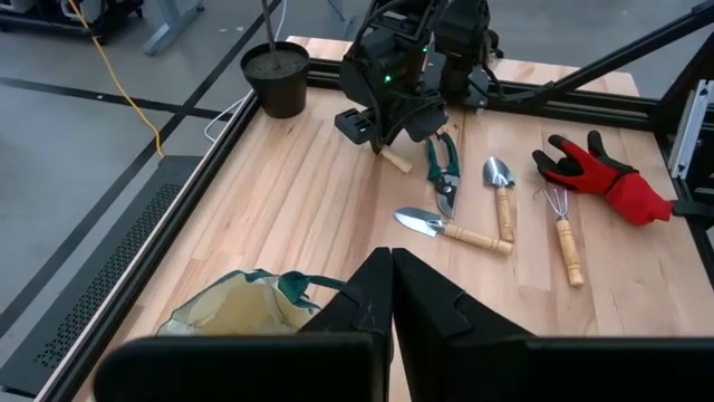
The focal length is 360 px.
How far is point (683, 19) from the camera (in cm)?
51.0
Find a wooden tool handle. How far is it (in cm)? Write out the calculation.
Position in the image: (489, 243)
Edges: (445, 229), (511, 250)
Apparent size = √((511 − 445)² + (250 − 229)²) = 69 px
Actual size ≈ 9.1 cm
Distance from the camera = focal length × actual size ÷ apparent size = 360 × 9.1 ÷ 69 = 47.5 cm
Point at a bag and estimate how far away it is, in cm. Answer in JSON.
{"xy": [253, 303], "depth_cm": 35.3}
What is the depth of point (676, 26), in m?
0.51
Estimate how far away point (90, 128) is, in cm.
195.5
